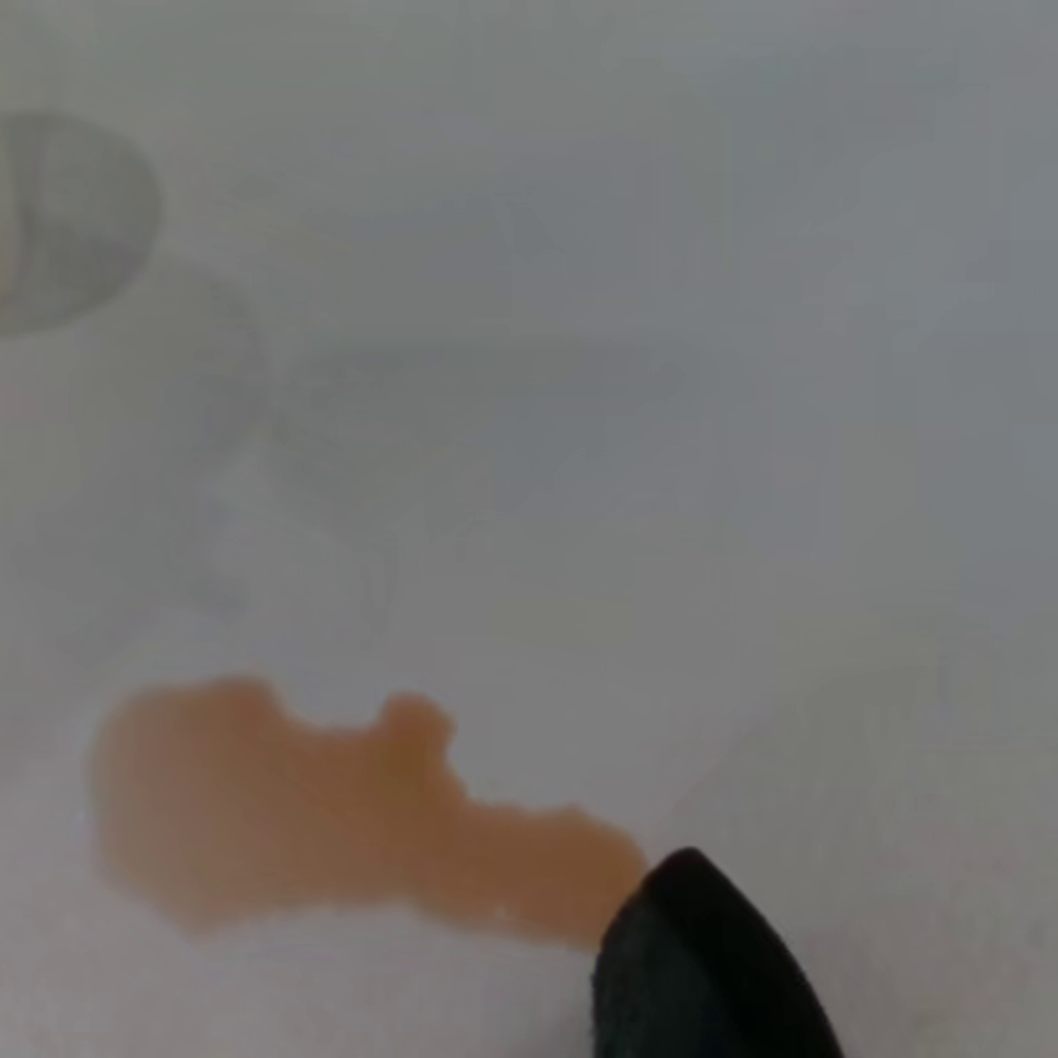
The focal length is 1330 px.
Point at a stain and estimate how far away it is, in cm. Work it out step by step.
Location: (243, 814)
Endpoints: (96, 801), (594, 818)
Apparent size = √((594 − 96)² + (818 − 801)²) = 498 px
Actual size ≈ 9.5 cm
Distance from the camera = focal length × actual size ÷ apparent size = 1330 × 9.5 ÷ 498 = 25.4 cm
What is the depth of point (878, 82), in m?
0.350
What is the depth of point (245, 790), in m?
0.257
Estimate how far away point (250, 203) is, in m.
0.338
